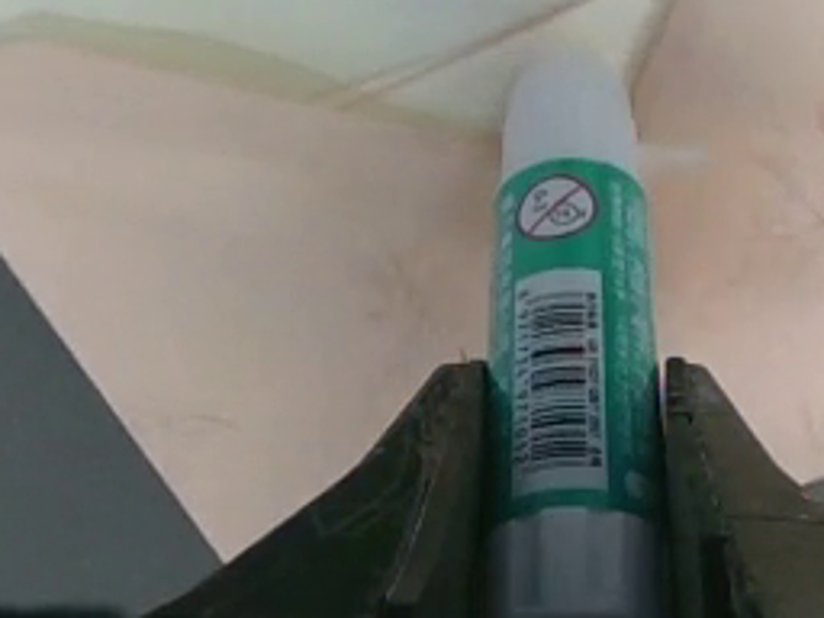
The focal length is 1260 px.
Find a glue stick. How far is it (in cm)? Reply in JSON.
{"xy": [577, 606], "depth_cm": 11.5}
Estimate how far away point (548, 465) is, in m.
0.122
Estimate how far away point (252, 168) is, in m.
0.181
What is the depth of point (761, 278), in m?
0.179
